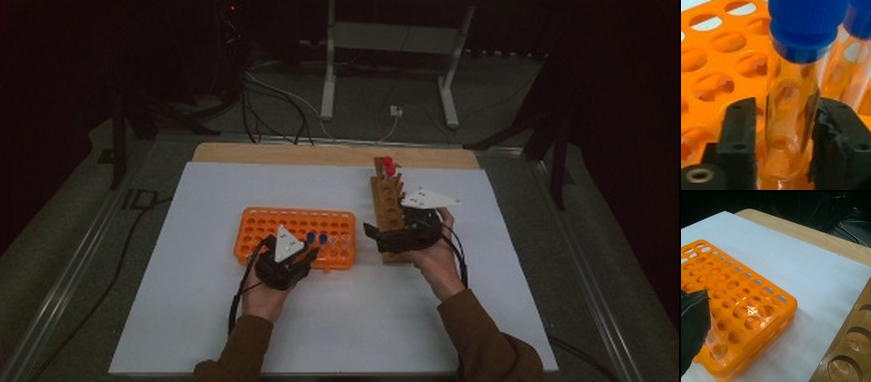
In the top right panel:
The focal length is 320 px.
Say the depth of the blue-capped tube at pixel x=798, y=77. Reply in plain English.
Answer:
About 6.3 cm from the camera.
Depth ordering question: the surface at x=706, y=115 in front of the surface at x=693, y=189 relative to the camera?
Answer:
No
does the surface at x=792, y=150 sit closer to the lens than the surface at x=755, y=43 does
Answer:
Yes
